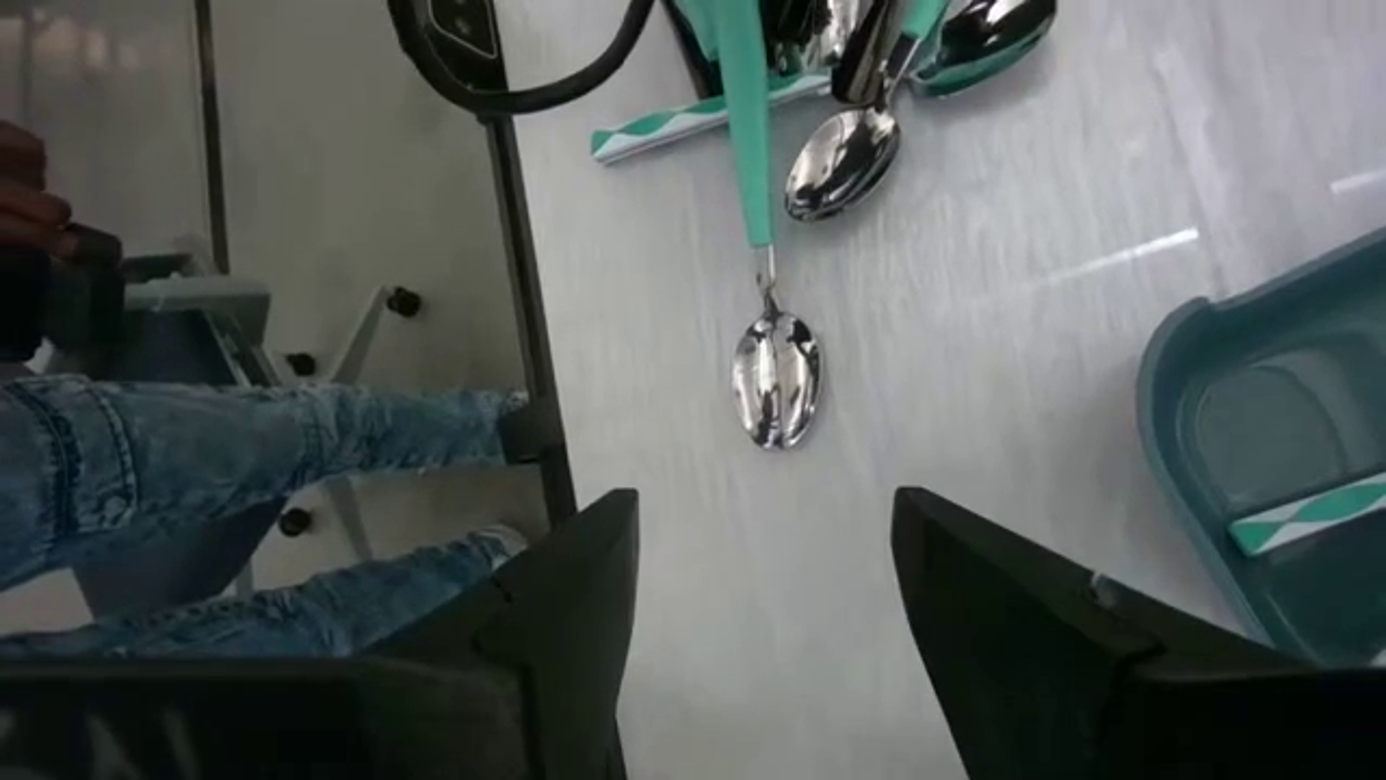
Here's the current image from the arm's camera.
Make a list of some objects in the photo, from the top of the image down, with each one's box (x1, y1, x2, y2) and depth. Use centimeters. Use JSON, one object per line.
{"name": "silver spoon", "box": [784, 0, 946, 221], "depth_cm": 27.7}
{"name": "silver spoon", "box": [910, 0, 1057, 98], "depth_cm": 25.3}
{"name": "teal plastic tray", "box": [1137, 230, 1386, 667], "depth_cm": 22.5}
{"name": "silver spoon", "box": [732, 245, 823, 451], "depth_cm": 28.8}

